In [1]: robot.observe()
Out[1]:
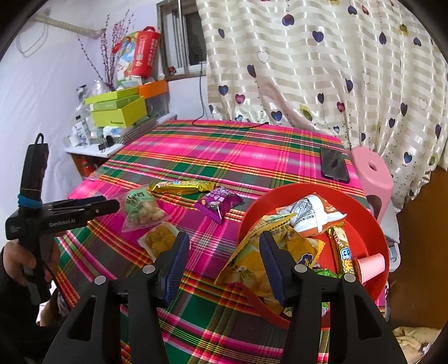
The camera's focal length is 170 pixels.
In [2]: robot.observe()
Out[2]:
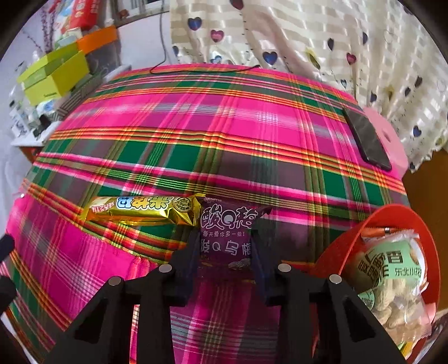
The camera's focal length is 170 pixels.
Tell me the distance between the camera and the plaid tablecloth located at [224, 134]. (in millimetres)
215 mm
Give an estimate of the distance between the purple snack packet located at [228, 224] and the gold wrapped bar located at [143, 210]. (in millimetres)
75 mm
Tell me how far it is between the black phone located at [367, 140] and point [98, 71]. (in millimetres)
836 mm
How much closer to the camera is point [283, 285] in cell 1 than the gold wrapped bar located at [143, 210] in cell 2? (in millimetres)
68 mm
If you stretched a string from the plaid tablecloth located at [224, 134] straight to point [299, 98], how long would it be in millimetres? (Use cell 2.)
202 mm
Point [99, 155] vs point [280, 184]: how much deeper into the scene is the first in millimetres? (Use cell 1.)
249 mm
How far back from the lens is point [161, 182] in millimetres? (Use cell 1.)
342 mm
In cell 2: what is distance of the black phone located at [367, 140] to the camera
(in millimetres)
220 mm
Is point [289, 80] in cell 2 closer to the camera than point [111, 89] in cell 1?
Yes
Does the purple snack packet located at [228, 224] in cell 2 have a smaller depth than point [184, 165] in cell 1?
Yes
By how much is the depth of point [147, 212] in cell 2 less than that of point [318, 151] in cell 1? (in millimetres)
315 mm
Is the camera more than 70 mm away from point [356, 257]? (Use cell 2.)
Yes
